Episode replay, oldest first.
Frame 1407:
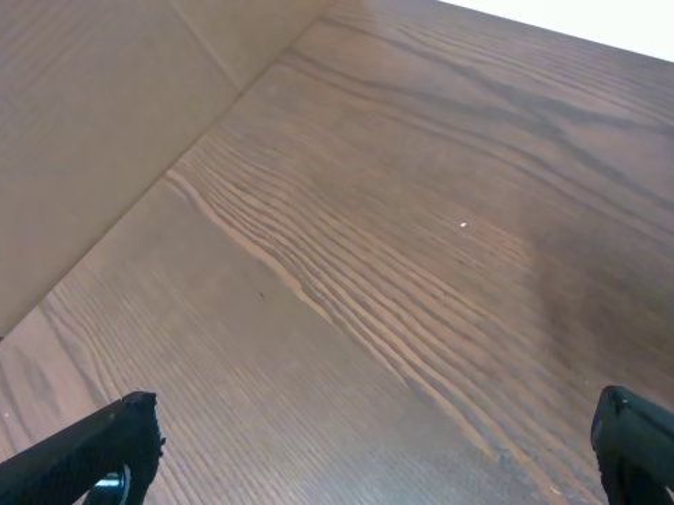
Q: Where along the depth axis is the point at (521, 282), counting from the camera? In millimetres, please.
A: I'd say 331 mm.
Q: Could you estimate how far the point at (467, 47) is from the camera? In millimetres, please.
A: It's roughly 460 mm from the lens.
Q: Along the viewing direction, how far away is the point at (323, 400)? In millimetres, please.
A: Maybe 346 mm.
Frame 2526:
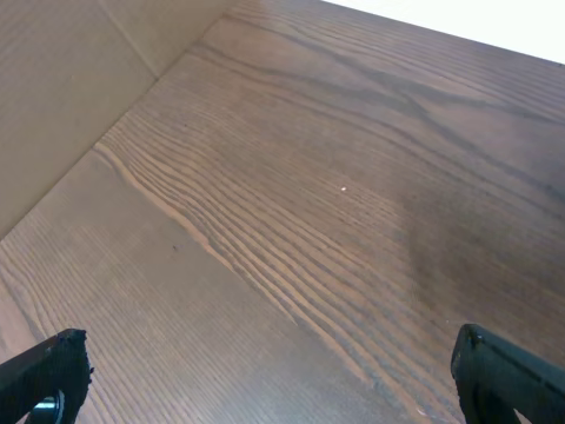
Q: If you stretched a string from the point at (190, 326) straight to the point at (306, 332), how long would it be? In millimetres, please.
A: The distance is about 112 mm.
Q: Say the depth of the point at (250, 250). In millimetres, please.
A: It's about 378 mm away.
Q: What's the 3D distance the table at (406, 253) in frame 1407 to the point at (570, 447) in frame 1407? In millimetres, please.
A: Best guess: 183 mm.
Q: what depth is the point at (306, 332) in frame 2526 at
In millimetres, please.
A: Roughly 329 mm.
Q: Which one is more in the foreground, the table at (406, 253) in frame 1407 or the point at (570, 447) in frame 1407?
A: Should be the point at (570, 447) in frame 1407.
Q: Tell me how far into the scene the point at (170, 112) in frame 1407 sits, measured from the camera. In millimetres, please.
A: It's about 520 mm away.
